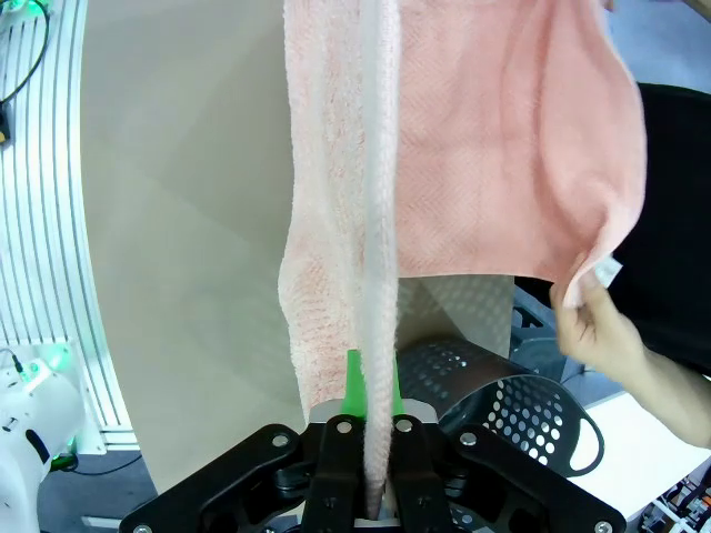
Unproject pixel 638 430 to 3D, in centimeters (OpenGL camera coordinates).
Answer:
(72.0, -40.4, -80.0)

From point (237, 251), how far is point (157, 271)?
0.356 ft

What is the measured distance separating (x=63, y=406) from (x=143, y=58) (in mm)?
575

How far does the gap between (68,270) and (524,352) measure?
4.066 ft

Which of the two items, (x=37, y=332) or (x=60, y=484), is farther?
(x=60, y=484)

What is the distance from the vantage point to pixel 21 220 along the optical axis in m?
0.515

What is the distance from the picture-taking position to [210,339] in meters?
0.501

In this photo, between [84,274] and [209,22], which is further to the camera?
[84,274]

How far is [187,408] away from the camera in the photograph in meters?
0.515

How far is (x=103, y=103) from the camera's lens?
401mm

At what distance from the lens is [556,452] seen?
45.4 centimetres

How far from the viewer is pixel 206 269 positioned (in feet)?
1.578

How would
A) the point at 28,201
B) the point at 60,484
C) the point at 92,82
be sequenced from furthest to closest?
the point at 60,484
the point at 28,201
the point at 92,82

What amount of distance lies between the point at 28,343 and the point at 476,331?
79.2cm

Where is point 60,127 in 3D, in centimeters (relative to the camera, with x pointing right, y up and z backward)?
(-49.0, 24.0, -50.2)

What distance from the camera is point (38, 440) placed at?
43.3 cm

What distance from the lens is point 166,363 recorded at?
0.495 m

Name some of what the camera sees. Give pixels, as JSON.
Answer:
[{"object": "towel", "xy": [356, 223]}]
